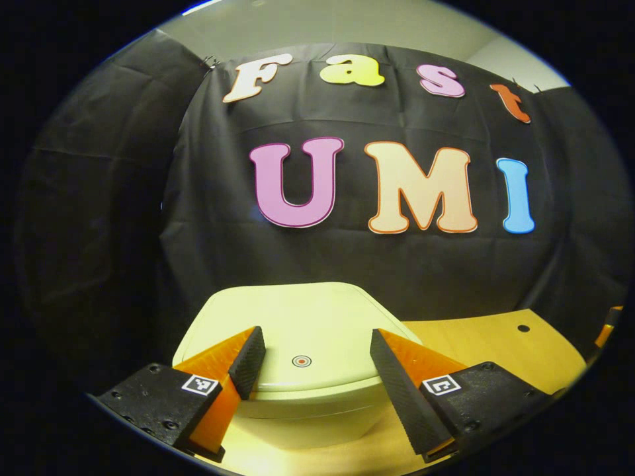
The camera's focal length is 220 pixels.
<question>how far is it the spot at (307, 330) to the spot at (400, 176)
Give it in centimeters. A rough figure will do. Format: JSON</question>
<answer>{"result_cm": 52}</answer>
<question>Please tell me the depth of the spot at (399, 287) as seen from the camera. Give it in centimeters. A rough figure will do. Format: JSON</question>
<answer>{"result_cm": 59}</answer>
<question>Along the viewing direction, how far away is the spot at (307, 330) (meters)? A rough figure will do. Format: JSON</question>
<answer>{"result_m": 0.18}</answer>
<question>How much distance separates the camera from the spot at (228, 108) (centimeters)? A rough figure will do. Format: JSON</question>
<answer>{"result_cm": 60}</answer>
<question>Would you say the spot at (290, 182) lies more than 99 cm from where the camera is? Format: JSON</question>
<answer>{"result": false}</answer>
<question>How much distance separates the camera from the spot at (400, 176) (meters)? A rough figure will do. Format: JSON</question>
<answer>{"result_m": 0.54}</answer>
